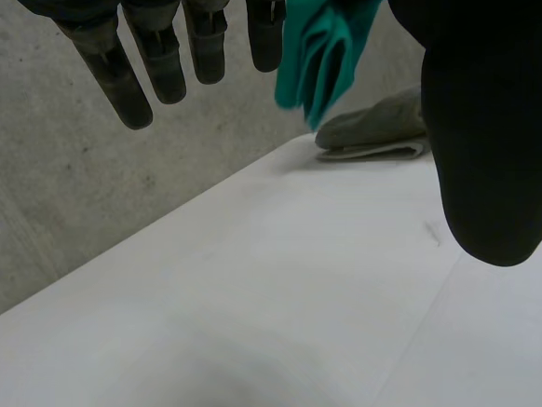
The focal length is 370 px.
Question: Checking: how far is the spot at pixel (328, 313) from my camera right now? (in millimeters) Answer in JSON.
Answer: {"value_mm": 305}

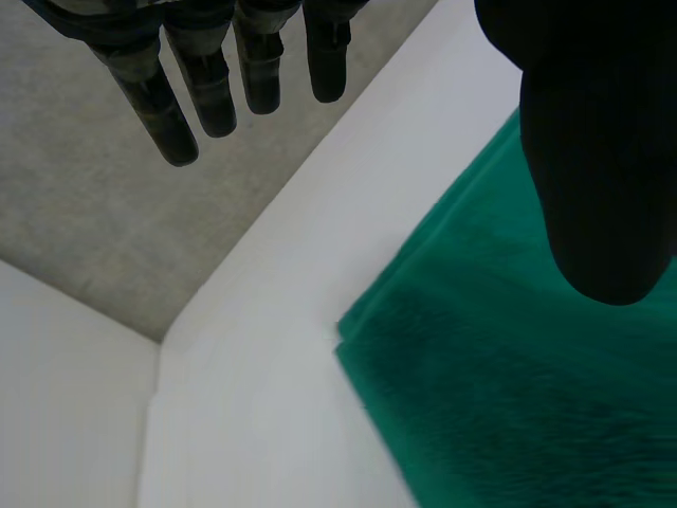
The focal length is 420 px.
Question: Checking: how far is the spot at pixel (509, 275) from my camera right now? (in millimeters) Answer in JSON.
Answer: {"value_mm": 213}

